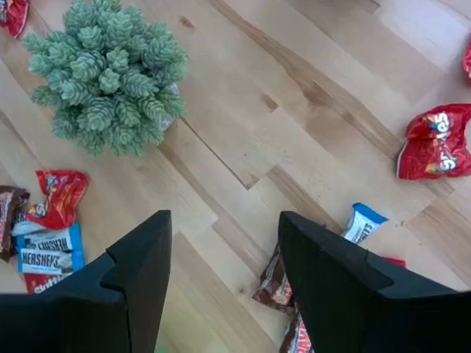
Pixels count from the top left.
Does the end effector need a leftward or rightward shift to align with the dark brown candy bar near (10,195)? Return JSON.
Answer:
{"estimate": "left"}
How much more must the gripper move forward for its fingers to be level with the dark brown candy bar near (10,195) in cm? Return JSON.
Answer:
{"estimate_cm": 27.2}
